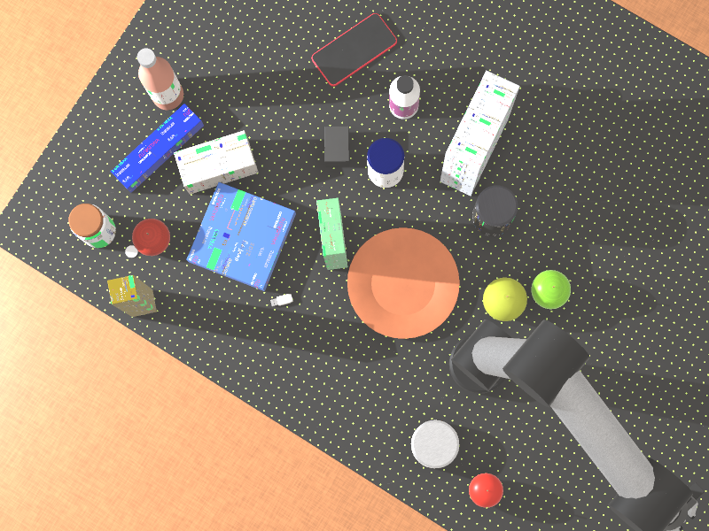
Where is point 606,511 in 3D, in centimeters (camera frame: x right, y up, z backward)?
(44.8, -43.7, -233.9)

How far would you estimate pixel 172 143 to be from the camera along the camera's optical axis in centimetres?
242.0

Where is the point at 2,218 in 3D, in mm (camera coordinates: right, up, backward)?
(-655, 88, -2445)

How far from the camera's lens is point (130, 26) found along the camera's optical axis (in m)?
2.496

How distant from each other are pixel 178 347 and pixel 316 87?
0.550 metres

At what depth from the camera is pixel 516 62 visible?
2.468 m

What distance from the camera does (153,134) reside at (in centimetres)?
242.4

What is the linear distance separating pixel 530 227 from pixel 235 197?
1.787 feet

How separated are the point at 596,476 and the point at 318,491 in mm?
963

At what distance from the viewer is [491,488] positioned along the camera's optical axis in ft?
7.530

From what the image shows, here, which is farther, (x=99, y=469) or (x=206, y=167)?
(x=99, y=469)

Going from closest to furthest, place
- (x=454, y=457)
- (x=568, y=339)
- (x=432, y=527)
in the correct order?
(x=568, y=339) → (x=454, y=457) → (x=432, y=527)

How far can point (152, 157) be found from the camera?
2.417m

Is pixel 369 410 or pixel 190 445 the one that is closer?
pixel 369 410

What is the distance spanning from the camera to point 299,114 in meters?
2.463

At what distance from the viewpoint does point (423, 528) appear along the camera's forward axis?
3.126m

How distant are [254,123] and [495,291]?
552mm
